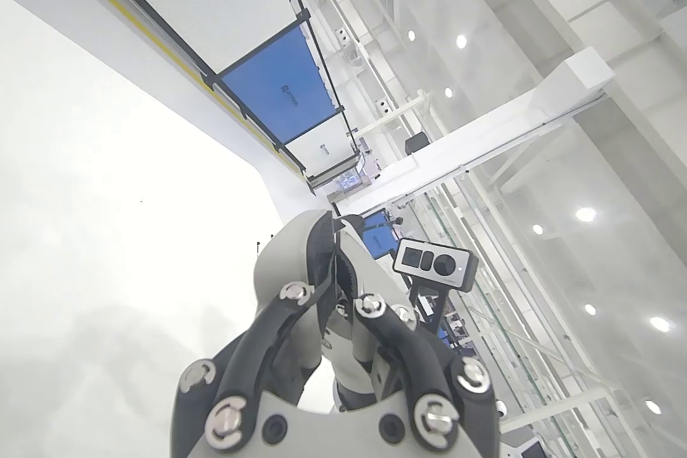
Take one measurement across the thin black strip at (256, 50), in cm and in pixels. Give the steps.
True size ≈ 73.7 cm
Edges: (220, 78), (309, 12)
Apparent size = sqrt((309 - 220)^2 + (78 - 12)^2) = 111 px
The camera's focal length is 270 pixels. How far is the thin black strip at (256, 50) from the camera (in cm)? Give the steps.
Depth = focal length * true size / apparent size = 270 * 73.7 / 111 = 179.3 cm
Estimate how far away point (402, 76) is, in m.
4.775
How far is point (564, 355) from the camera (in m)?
4.095
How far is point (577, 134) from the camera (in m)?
2.893
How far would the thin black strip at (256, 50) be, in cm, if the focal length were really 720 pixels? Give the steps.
Depth = focal length * true size / apparent size = 720 * 73.7 / 111 = 478.1 cm
